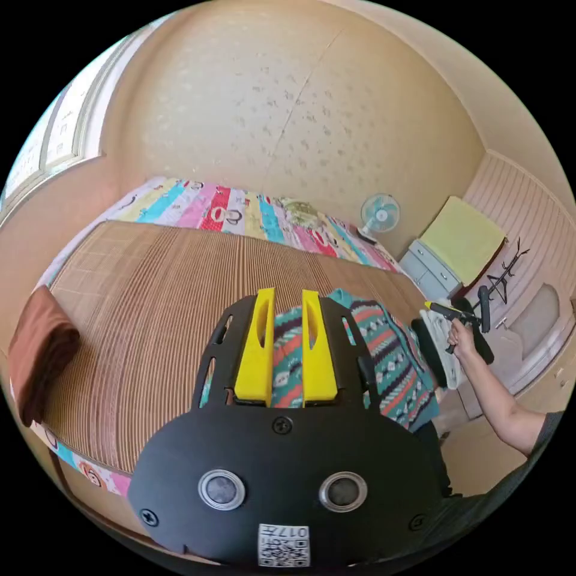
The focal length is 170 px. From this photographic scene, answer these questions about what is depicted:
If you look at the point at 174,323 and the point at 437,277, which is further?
the point at 437,277

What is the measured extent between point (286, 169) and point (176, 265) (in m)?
1.434

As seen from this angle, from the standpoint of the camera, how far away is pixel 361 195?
5.548 ft

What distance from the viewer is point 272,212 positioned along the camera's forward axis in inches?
52.41

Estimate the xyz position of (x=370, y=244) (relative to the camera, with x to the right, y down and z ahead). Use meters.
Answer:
(0.896, -0.547, 1.713)

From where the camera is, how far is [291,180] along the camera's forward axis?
4.896ft

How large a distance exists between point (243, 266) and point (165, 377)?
1.726 ft

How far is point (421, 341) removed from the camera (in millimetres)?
779

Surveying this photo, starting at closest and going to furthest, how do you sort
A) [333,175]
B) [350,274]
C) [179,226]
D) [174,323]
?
[174,323] < [179,226] < [350,274] < [333,175]

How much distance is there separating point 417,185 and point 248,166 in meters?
2.152

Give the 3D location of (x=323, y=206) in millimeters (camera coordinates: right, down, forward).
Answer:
(375, -986, 1739)

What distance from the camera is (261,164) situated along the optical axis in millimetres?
1327

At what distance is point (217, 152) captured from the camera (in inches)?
45.22

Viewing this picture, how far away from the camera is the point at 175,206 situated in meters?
0.890

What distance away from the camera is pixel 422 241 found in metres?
2.211

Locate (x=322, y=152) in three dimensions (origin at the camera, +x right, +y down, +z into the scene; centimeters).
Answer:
(32.0, -138.1, 130.0)

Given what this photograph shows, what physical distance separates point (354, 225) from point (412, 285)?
1059 millimetres

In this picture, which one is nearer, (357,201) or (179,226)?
(179,226)

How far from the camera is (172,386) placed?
1.045 feet

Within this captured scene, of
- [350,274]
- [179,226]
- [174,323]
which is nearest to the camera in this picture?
[174,323]

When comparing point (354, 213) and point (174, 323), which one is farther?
point (354, 213)

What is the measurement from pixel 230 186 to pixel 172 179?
24.02 inches

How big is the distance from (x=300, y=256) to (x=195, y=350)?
760 millimetres
